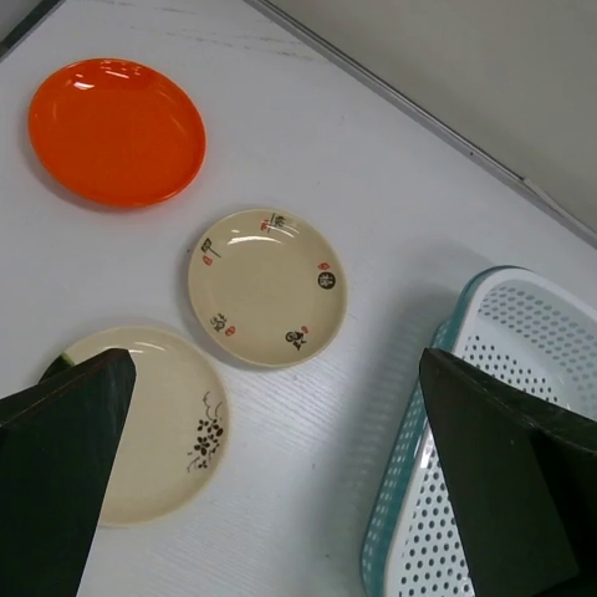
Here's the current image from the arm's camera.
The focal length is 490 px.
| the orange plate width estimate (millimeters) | 152 |
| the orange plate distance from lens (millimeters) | 443 |
